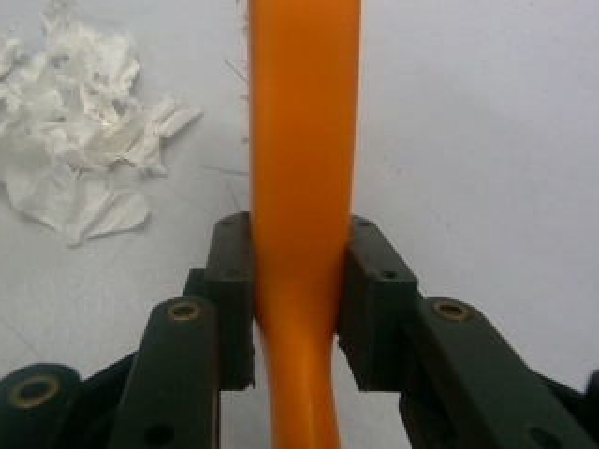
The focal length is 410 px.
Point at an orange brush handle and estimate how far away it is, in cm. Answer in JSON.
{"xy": [304, 32], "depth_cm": 7.9}
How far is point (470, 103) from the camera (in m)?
0.212
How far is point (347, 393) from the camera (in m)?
0.150
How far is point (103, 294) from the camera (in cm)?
17.7
